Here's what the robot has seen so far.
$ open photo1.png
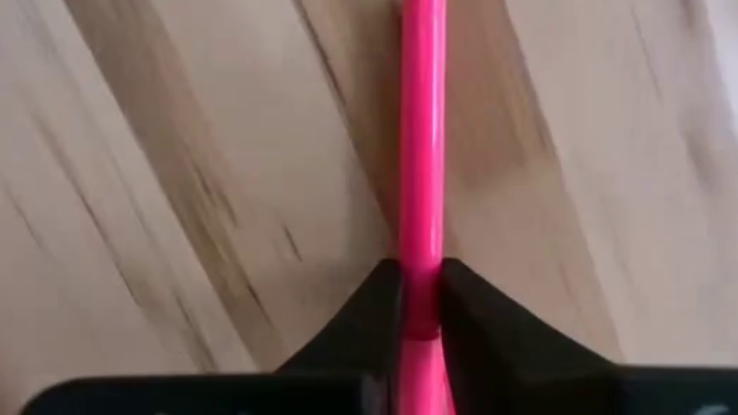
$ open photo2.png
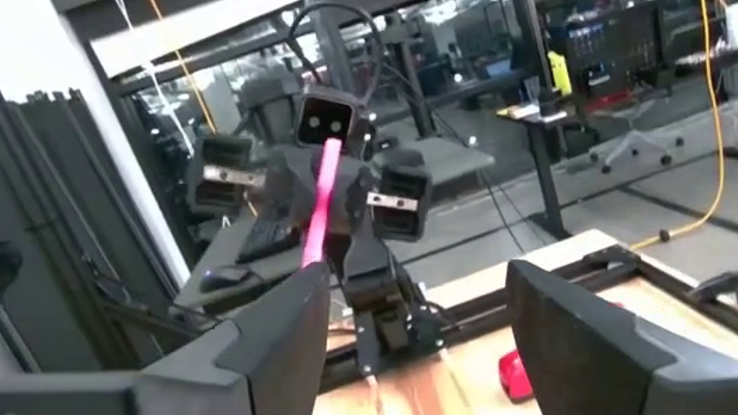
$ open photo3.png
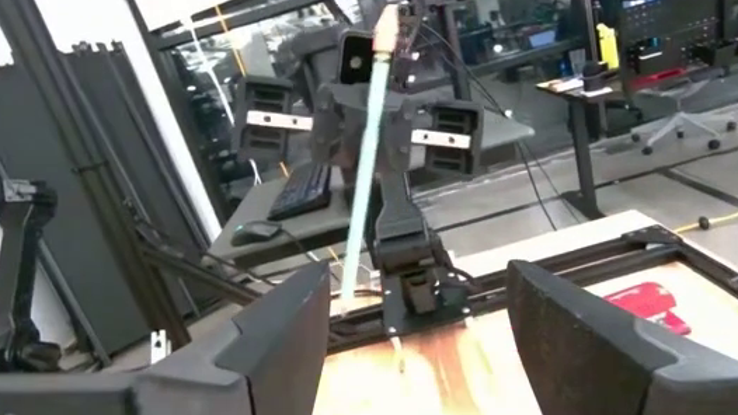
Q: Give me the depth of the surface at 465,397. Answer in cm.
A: 51.0 centimeters
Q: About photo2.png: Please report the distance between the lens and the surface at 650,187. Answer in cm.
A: 287.4 centimeters
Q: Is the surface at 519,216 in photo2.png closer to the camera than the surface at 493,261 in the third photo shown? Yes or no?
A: No
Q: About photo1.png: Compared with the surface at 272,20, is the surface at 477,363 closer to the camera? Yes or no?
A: Yes
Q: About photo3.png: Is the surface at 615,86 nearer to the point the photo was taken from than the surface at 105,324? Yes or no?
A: Yes
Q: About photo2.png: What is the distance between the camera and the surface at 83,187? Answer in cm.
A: 285.8 centimeters
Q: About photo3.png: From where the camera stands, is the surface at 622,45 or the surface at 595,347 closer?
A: The surface at 595,347
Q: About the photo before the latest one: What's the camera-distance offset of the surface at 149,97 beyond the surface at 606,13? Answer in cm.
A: 144.9 centimeters
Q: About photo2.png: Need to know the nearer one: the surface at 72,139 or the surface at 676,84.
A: The surface at 676,84
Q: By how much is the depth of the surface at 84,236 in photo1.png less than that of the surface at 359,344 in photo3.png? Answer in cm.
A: 55.1 centimeters
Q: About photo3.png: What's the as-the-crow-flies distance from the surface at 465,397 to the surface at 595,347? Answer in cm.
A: 48.7 centimeters
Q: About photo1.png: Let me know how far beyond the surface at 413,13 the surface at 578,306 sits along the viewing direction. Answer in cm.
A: 2.2 centimeters
